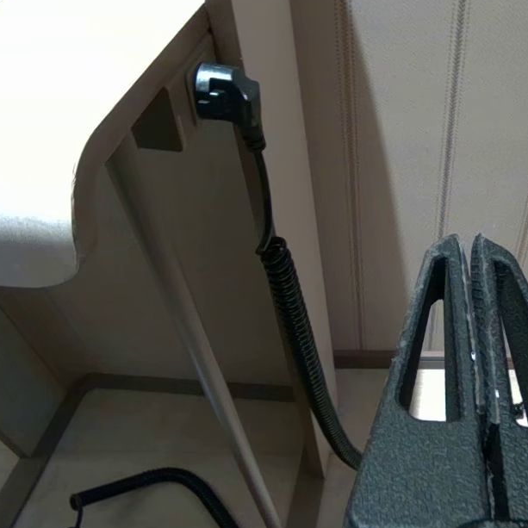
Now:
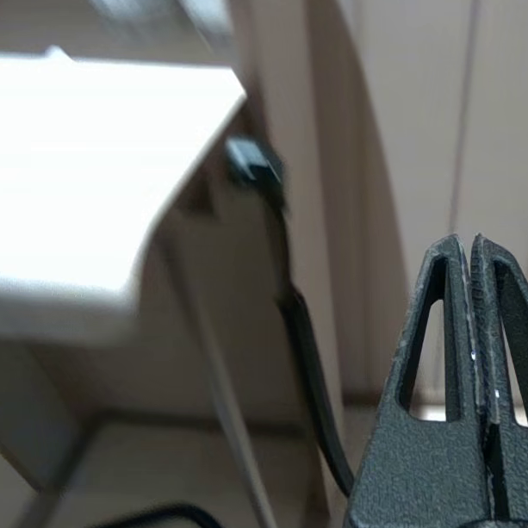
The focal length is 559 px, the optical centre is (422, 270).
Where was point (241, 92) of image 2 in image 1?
[203, 0]
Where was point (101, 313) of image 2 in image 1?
[34, 248]
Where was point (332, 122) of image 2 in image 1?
[313, 56]
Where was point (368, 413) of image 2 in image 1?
[360, 374]
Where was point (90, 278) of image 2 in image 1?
[21, 210]
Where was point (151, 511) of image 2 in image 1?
[139, 476]
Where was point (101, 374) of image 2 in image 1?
[81, 338]
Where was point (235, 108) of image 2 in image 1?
[197, 19]
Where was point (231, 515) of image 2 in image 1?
[222, 479]
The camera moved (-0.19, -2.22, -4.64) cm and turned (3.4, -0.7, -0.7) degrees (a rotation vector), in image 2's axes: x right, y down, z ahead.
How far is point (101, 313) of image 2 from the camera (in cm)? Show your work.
In image 1: (34, 248)
Lens distortion: small
With the camera's turn undone = (34, 248) rotated by (-3.4, 0.7, 0.7) degrees = (44, 277)
Parallax in x = 44 − 101 = -57 px
Pixels from centre = 44 − 422 = -378 px
Depth = (focal length × move right − pixels from centre × move ahead) / parallax = (559 × (-0.19) − (-378) × (-4.64)) / (-57) = (-106.21 − 1753.92) / (-57) = -1860.13 / (-57) = 32.6 cm
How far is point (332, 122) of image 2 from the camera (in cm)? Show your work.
In image 1: (313, 56)
Lens distortion: small
With the camera's turn undone = (313, 56) rotated by (-3.4, 0.7, 0.7) degrees = (325, 92)
Parallax in y = 92 − 122 = -30 px
Pixels from centre = 92 − 270 = -178 px
Depth = (focal length × move down − pixels from centre × move ahead) / parallax = (559 × (-2.22) − (-178) × (-4.64)) / (-30) = (-1240.98 − 825.92) / (-30) = -2066.9 / (-30) = 68.9 cm
